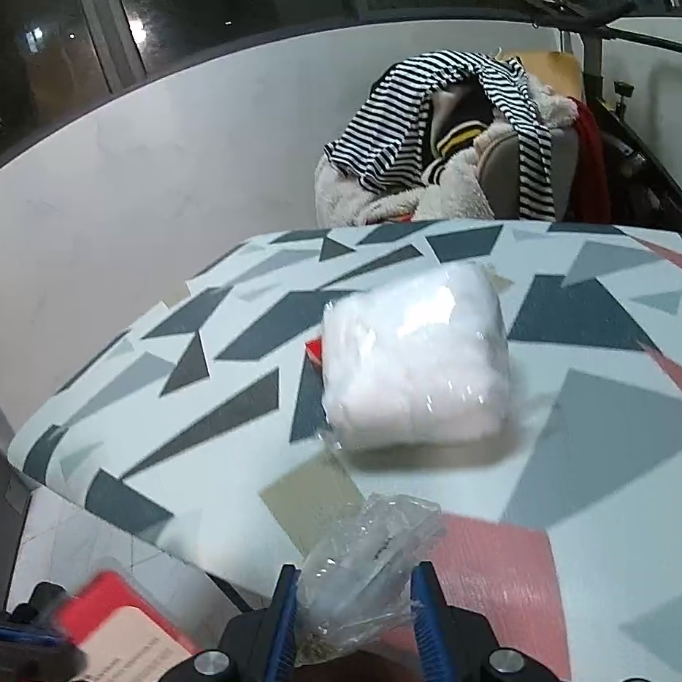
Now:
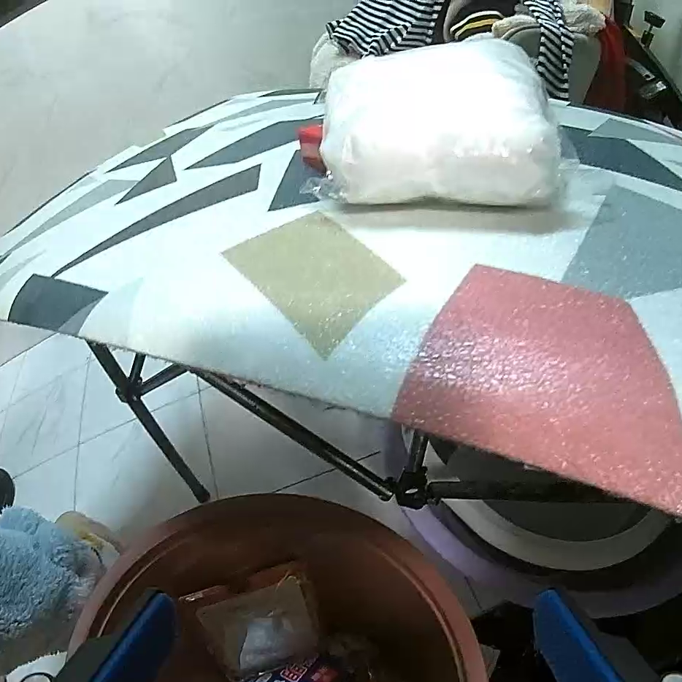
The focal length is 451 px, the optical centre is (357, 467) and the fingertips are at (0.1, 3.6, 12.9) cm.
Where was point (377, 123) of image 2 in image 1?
[362, 388]
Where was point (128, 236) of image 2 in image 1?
[179, 449]
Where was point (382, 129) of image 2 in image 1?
[366, 395]
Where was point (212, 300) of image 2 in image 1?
[256, 541]
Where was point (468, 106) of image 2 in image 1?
[431, 367]
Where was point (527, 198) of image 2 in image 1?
[482, 436]
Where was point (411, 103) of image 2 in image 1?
[387, 366]
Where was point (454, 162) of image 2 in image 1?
[422, 420]
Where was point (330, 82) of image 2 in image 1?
[325, 318]
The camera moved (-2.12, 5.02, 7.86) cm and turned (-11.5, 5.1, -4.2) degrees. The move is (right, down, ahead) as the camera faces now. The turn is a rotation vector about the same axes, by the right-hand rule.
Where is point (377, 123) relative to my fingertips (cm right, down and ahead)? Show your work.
Same point in image 1: (362, 388)
Lens distortion: too large to triangulate
Depth ≈ 13.9 cm
Right of the camera ≈ 0.8 cm
Down from the camera ≈ -13.5 cm
Offset = (right, down, depth) - fingertips = (0.8, -13.5, 13.9) - (0.1, 3.6, 12.9) = (0.7, -17.1, 1.0) cm
If I closed now, would that point be between the fingertips? no
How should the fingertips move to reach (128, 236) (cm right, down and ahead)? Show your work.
Same point in image 1: (179, 449)
Lens distortion: too large to triangulate
Depth ≈ 21.5 cm
Right of the camera ≈ -13.5 cm
Down from the camera ≈ -13.6 cm
Offset = (right, down, depth) - fingertips = (-13.5, -13.6, 21.5) - (0.1, 3.6, 12.9) = (-13.6, -17.2, 8.6) cm
If I closed now, would that point be between the fingertips? no
